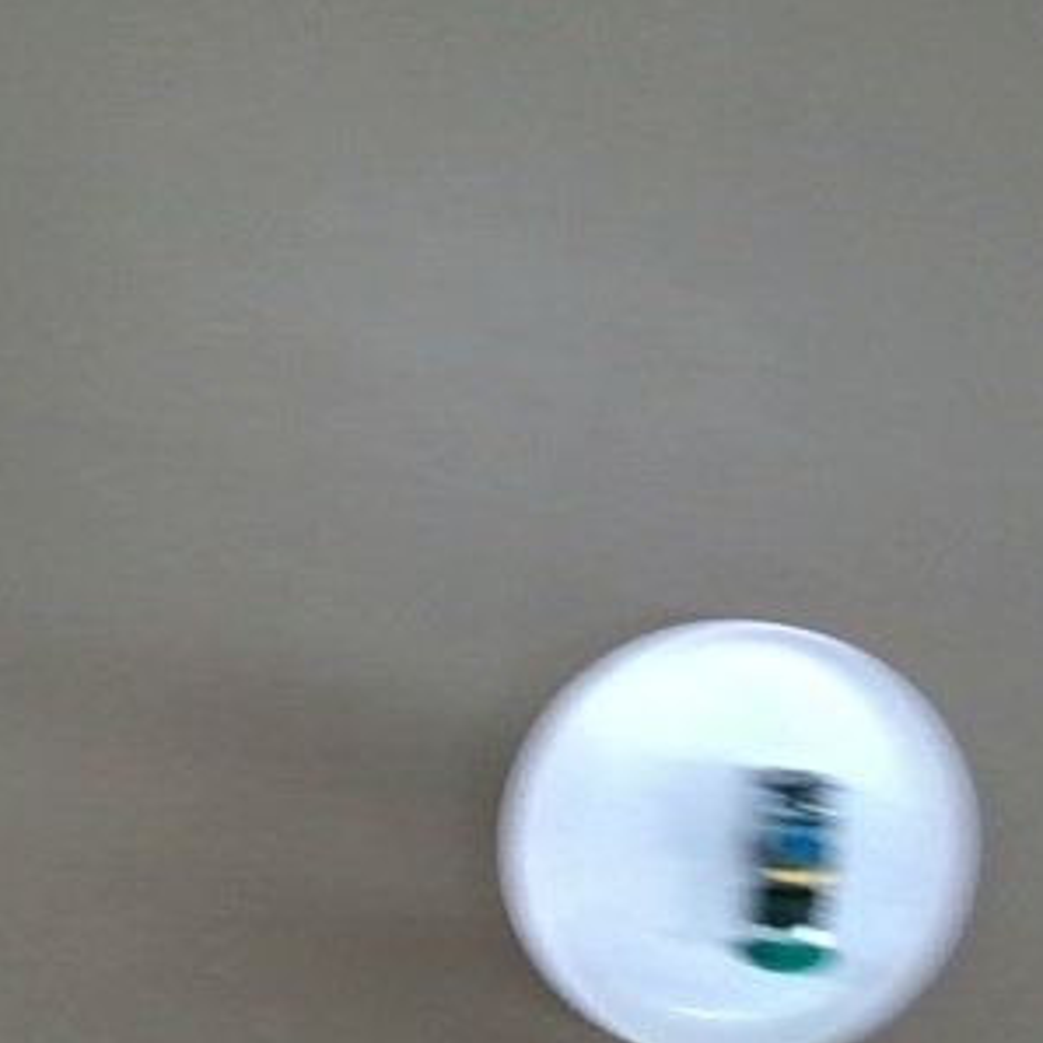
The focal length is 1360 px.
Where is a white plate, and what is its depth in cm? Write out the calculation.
Position in the image: (624, 799)
Opposite edges: (502, 845), (978, 845)
Apparent size = 978 - 502 = 476 px
Real size ~ 19.7 cm
Distance from the camera = focal length * real size / apparent size = 1360 * 19.7 / 476 = 56.3 cm
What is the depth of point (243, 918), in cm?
57.0
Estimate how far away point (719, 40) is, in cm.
53.1
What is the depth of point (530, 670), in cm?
55.8
